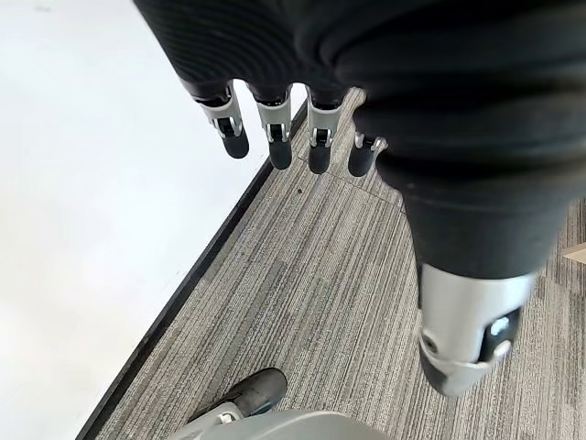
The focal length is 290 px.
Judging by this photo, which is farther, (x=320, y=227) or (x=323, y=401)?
(x=320, y=227)

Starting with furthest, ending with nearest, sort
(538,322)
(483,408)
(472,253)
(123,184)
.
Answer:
(538,322) → (483,408) → (123,184) → (472,253)

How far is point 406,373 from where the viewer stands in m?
0.587

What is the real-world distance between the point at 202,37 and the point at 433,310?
0.088 meters

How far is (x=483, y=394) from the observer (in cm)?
60.0

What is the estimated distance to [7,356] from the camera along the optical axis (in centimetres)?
32.0

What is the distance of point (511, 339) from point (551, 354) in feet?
2.749

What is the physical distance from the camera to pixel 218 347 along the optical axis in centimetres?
53.9

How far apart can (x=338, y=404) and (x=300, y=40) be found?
2.000 feet

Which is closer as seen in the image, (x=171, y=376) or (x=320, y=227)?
(x=171, y=376)

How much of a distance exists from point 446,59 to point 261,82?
0.059m

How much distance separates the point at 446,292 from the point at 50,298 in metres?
0.424

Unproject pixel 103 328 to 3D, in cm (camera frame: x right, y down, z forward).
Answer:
(-29.2, 13.9, 42.8)

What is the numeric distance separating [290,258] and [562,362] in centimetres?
67.8

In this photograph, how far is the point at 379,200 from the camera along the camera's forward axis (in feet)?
2.432

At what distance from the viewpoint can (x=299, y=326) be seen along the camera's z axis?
1.922ft

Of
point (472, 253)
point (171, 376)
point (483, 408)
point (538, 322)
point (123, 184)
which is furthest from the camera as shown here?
point (538, 322)

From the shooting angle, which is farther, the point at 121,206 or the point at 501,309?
the point at 121,206

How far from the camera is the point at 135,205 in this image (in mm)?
377

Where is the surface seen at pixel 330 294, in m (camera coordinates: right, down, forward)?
(0.067, 0.129, 0.621)

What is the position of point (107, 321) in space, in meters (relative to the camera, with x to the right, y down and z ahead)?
(-0.285, 0.128, 0.429)

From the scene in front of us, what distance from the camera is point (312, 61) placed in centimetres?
6.8

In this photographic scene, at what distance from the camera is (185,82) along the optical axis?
0.099 metres
